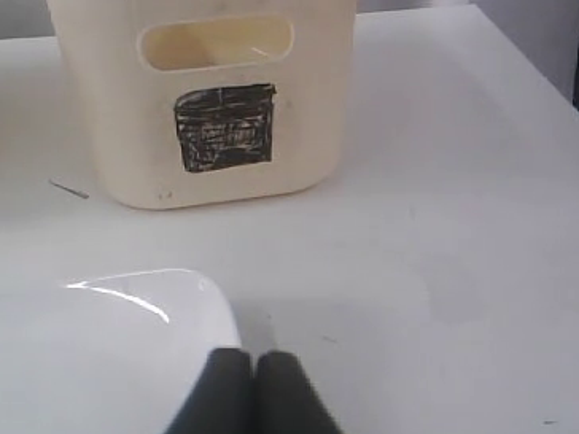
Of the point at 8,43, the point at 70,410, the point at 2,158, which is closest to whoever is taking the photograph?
the point at 70,410

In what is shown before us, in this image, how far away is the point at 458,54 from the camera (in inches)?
24.74

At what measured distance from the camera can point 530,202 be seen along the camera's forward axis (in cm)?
45.3

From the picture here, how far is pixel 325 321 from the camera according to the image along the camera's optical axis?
37.8 centimetres

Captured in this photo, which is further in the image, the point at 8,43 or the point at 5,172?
the point at 8,43

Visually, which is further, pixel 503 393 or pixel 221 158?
pixel 221 158

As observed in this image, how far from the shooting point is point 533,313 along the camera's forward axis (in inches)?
14.89

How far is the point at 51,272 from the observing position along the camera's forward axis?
41.7cm

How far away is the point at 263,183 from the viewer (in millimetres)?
451

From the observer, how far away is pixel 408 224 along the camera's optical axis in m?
0.441

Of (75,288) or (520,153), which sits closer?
(75,288)

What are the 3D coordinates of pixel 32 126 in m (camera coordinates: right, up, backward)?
(-0.185, 0.065, -0.557)

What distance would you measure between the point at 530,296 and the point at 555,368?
47mm

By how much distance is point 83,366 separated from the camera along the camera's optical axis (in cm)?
35.7

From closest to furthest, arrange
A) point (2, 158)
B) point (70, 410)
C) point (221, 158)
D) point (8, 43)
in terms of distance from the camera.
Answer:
1. point (70, 410)
2. point (221, 158)
3. point (2, 158)
4. point (8, 43)

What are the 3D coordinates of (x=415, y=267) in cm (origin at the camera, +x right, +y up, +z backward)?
(6.5, -2.6, -40.9)

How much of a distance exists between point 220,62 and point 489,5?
1.079 ft

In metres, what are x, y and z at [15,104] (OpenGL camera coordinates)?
(-0.209, 0.086, -0.588)

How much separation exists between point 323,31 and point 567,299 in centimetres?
17.7

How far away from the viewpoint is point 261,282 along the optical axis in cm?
40.4

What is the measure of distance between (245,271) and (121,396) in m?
0.099

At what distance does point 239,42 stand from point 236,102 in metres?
0.210

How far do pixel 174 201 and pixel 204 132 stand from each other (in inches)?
2.10
